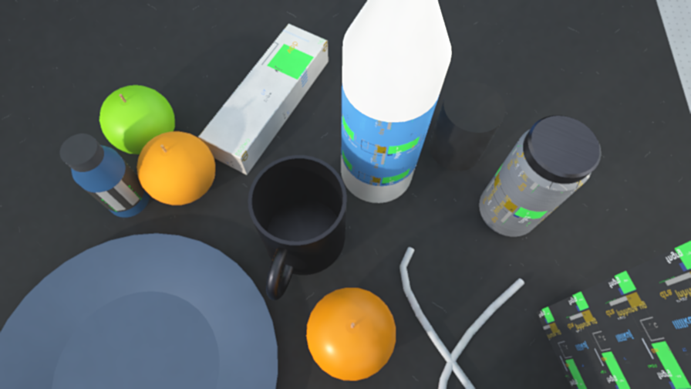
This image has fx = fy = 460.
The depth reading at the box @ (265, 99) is 48.3 centimeters.
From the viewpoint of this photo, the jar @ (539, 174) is 35.4 centimeters away.
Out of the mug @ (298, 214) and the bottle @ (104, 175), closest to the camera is the bottle.
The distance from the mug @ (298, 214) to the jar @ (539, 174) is 22.8 centimeters.
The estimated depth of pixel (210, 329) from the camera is 41.7 centimeters.
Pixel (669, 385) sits 28.4 centimeters from the camera.
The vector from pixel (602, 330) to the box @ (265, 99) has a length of 36.9 centimeters.
